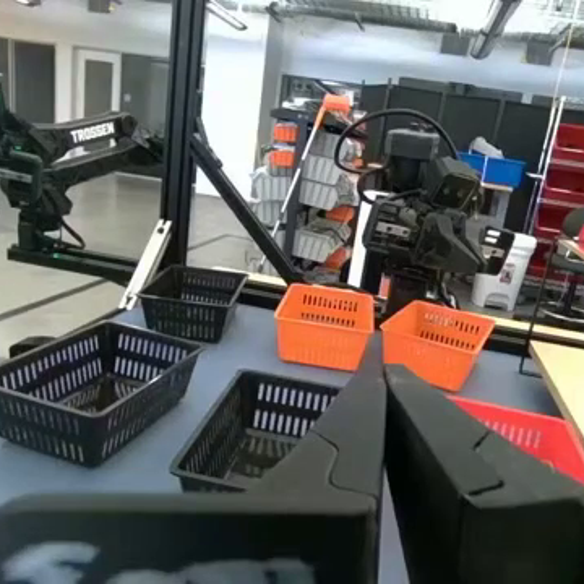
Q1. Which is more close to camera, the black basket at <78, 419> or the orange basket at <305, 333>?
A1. The black basket

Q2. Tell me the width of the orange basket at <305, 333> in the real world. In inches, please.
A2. Around 4.2 in

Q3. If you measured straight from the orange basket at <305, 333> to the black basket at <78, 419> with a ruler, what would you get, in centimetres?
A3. Around 27.7 cm

